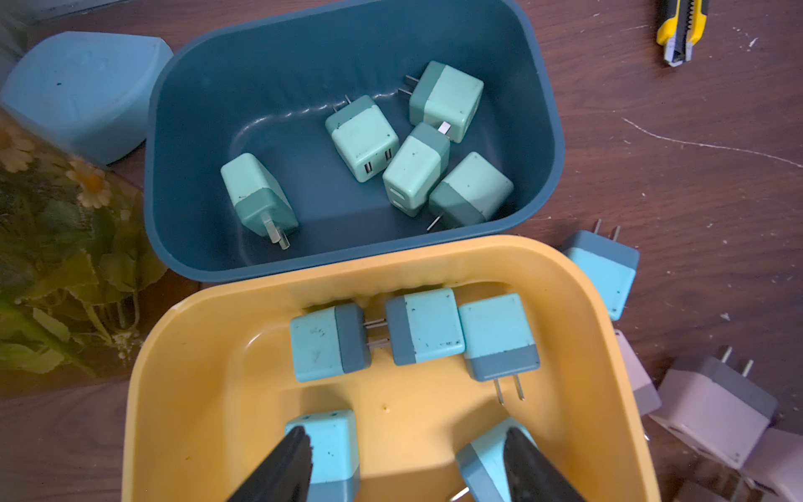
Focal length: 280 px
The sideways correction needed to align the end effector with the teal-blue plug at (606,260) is 131 mm to the right.
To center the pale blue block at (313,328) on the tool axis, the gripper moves 57 mm to the left and 25 mm down.
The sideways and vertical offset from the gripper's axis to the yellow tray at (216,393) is 126 mm to the left and 66 mm down.
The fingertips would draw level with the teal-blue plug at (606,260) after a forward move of 102 mm.
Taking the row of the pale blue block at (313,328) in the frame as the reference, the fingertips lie below it.
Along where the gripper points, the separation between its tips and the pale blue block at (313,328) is 85 mm.
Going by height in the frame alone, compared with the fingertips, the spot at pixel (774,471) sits lower.
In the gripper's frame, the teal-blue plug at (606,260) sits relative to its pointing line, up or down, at 13 mm up.
